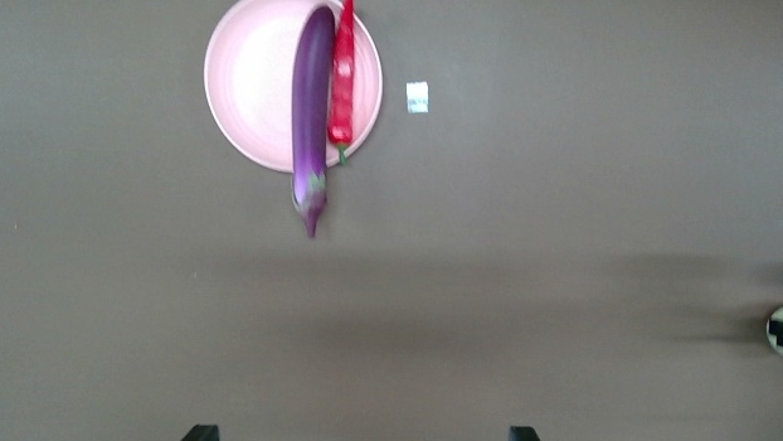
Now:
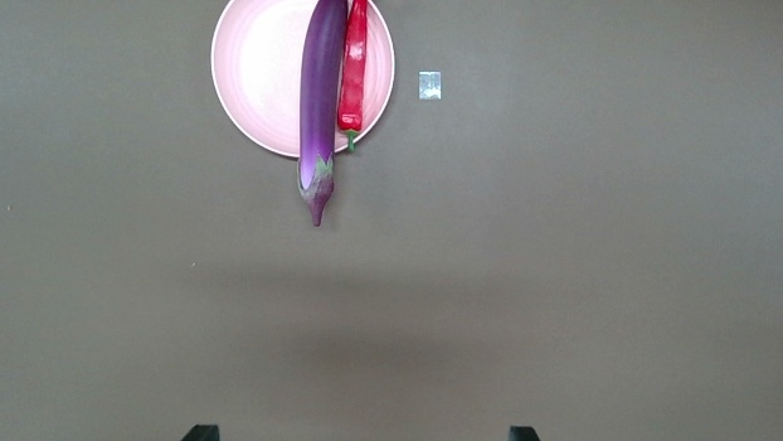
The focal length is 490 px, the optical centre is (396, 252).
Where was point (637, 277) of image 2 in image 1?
[622, 276]
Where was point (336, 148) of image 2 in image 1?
[328, 160]
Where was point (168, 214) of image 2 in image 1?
[168, 228]
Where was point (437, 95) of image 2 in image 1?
[424, 105]
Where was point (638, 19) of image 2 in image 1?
[618, 26]
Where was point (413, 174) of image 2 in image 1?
[403, 183]
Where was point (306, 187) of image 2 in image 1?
[300, 201]
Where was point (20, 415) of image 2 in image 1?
[36, 422]
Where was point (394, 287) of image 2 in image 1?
[388, 292]
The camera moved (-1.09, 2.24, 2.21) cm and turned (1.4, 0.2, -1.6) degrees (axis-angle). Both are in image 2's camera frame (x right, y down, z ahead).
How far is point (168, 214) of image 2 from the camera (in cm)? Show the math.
In image 1: (168, 228)
Lens distortion: small
Without the rotation = (168, 228) rotated by (-1.4, -0.2, 1.6) degrees = (167, 234)
Shift in y = 234 - 214 = 20 px
Pixels from centre = 234 - 252 = -18 px
Depth = (focal length * move down - pixels from centre * move ahead) / shift = (490 * 2.24 - (-18) * 2.21) / 20 = (1097.6 - (-39.78)) / 20 = 1137.38 / 20 = 56.9 cm
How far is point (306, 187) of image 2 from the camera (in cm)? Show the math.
In image 1: (300, 201)
Lens distortion: small
Without the rotation = (300, 201) rotated by (-1.4, -0.2, 1.6) degrees = (300, 210)
Shift in y = 210 - 187 = 23 px
Pixels from centre = 210 - 252 = -42 px
Depth = (focal length * move down - pixels from centre * move ahead) / shift = (490 * 2.24 - (-42) * 2.21) / 23 = (1097.6 - (-92.82)) / 23 = 1190.42 / 23 = 51.8 cm
